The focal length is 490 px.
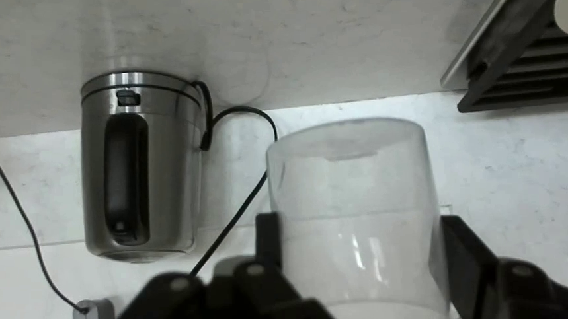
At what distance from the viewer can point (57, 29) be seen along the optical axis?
427mm

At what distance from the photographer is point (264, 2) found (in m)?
0.42

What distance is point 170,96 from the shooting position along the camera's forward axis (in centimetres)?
52.8

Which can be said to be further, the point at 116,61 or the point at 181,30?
the point at 116,61

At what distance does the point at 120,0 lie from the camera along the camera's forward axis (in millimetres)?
397

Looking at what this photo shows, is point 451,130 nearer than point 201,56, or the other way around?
point 201,56

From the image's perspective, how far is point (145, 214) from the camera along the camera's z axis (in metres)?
0.46

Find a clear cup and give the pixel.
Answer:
(353, 181)

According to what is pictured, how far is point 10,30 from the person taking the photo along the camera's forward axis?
0.42 metres

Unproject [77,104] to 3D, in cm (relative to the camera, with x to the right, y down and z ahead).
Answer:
(-24.7, -6.6, 57.8)

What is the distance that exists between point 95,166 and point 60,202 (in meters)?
0.19

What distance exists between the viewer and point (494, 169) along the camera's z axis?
63.5cm

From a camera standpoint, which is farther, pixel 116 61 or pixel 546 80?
pixel 546 80

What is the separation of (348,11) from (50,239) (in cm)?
47.1

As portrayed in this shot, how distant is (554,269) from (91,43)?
0.59 meters

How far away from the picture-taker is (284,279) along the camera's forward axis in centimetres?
11.8

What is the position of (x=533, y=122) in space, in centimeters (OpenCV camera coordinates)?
(32.5, -4.8, 65.0)

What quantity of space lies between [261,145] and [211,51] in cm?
18.1
